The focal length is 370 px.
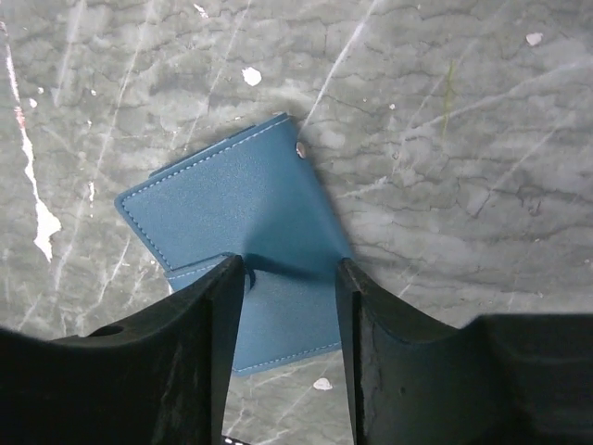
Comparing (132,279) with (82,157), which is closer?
(82,157)

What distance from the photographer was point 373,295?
100 millimetres

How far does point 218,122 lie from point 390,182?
0.247 feet

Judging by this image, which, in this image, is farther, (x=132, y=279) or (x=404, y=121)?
(x=132, y=279)

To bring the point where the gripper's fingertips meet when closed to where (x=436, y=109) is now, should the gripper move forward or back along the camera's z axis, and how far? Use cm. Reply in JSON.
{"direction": "back", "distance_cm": 1.8}

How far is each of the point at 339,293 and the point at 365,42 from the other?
0.094 metres

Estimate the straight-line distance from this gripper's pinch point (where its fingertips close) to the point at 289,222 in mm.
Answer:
16

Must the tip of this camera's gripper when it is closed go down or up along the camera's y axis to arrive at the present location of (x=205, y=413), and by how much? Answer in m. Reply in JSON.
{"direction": "down", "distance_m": 0.034}

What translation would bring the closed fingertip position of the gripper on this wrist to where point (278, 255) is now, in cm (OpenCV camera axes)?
(-0.8, -0.2, 0.6)

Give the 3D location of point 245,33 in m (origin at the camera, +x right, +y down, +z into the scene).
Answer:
(-0.022, -0.070, 0.136)

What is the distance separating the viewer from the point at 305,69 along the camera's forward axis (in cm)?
13.6

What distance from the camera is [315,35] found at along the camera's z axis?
0.428 feet

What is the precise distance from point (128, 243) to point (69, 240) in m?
0.040

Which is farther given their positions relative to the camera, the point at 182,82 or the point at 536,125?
the point at 182,82

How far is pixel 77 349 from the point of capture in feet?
0.139

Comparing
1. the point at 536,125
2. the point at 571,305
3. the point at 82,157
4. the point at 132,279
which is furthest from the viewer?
the point at 132,279

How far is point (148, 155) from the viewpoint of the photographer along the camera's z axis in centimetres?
16.7

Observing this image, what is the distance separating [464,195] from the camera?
141 mm

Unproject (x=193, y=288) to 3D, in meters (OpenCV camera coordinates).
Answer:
(-0.032, 0.020, 0.107)

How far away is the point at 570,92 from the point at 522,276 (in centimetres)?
7.2

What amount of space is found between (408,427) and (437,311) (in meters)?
0.109

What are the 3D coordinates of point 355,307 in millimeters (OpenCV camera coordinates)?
(15, 25, 103)

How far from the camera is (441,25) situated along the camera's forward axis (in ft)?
0.395

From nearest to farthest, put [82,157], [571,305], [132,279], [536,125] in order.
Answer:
1. [536,125]
2. [571,305]
3. [82,157]
4. [132,279]

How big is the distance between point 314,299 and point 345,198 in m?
0.047

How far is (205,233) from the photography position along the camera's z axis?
157 mm

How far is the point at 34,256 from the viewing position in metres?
0.213
